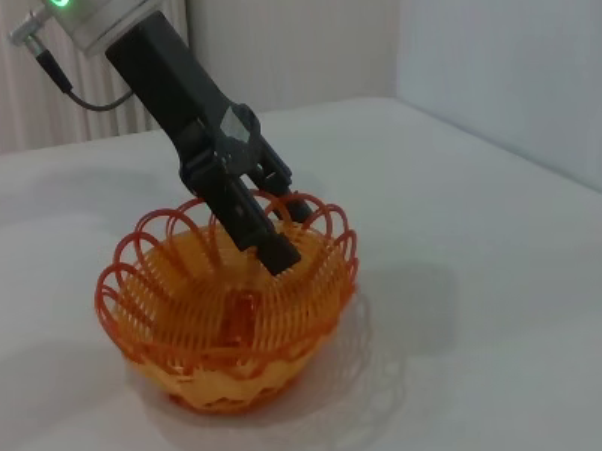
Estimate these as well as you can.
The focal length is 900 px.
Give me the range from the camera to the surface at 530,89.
27.1 inches.
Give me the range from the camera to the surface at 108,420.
15.9 inches.
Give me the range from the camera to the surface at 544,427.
15.7 inches.
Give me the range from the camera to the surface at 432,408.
16.2 inches.
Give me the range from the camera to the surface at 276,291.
17.6 inches.
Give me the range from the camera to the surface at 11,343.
18.4 inches.
